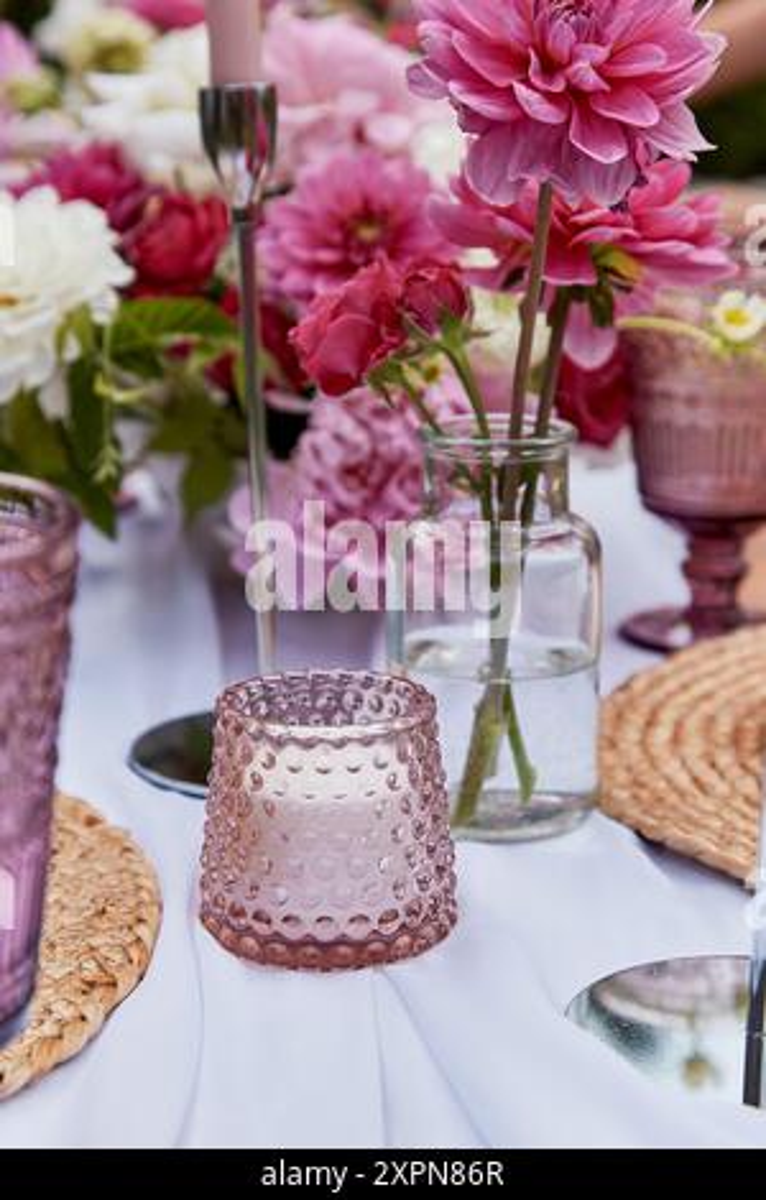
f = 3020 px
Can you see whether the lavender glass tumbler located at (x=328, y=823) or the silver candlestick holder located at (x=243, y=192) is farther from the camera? The silver candlestick holder, it's more distant.
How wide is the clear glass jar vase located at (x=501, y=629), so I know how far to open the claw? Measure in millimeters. 63 mm
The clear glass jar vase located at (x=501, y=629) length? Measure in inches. Around 5.0 in, longest side.
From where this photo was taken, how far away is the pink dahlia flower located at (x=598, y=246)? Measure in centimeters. The pink dahlia flower located at (x=598, y=246) sits about 88.2 cm away.
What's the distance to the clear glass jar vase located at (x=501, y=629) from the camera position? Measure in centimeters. The depth is 89.9 cm.
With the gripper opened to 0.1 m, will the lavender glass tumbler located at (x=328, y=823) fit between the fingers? Yes
